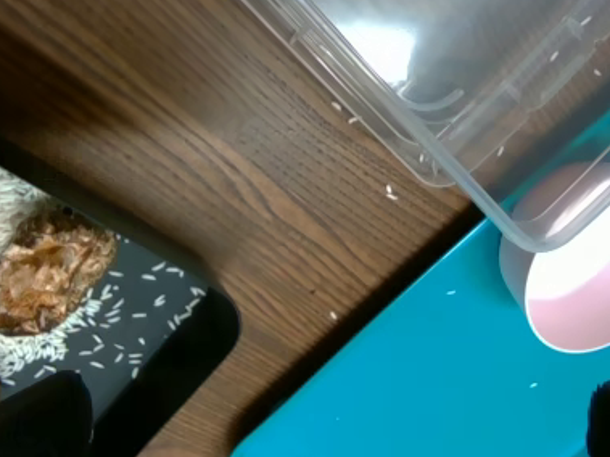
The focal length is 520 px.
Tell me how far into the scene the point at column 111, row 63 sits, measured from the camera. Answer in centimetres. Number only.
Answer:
22.2
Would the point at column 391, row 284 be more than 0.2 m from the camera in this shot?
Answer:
Yes
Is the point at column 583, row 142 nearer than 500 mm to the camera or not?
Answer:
Yes
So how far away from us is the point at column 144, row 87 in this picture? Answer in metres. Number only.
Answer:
0.229
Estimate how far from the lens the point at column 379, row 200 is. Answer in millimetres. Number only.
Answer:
285
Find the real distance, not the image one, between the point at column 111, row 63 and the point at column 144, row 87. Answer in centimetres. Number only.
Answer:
1.6
